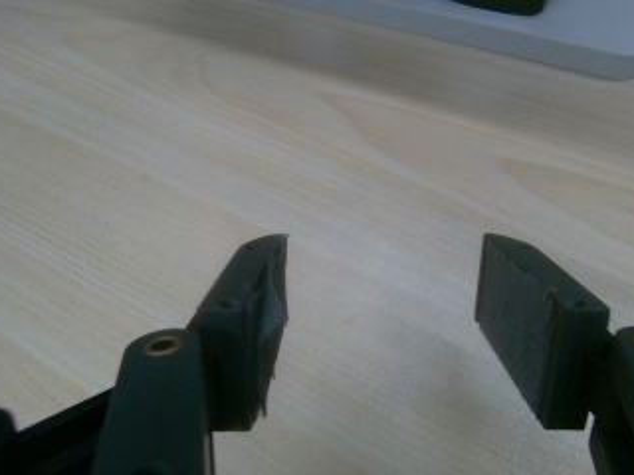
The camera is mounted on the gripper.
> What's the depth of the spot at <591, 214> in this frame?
146mm or so.
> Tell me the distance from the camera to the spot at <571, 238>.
Depth: 144mm.
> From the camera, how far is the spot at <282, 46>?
That's 212mm.
